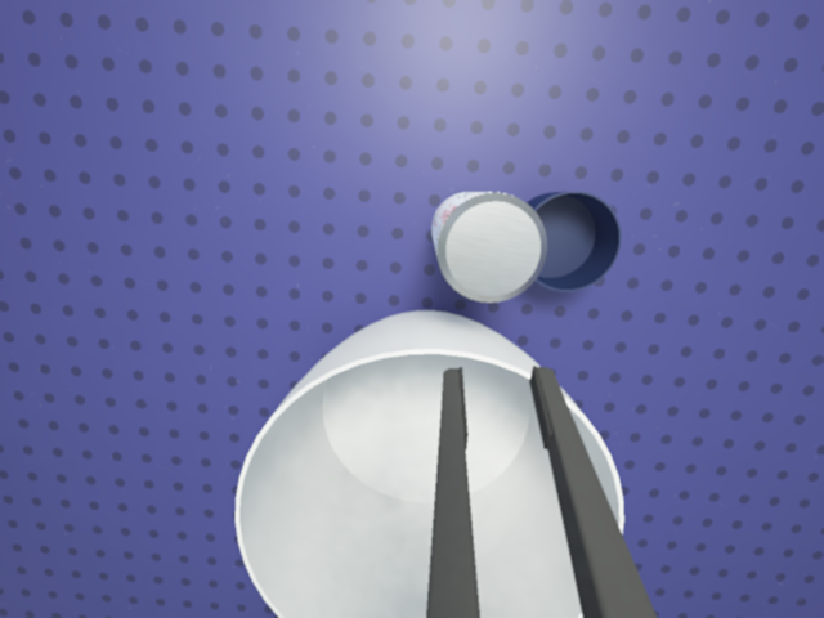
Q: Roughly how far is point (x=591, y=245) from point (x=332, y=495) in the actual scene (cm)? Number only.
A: 28.3
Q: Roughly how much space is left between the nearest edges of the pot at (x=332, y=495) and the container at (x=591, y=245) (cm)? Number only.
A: 4.4
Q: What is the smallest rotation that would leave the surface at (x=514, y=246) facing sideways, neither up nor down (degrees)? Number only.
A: 90
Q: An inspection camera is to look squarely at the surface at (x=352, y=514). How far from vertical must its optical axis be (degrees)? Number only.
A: 80
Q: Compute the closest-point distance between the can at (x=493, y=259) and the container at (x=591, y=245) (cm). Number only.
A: 0.5
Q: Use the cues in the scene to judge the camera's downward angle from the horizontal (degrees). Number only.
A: 75
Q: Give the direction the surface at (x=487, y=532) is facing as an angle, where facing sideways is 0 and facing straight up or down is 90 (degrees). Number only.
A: 9
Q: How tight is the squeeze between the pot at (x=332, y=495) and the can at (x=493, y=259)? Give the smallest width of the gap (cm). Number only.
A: 2.4
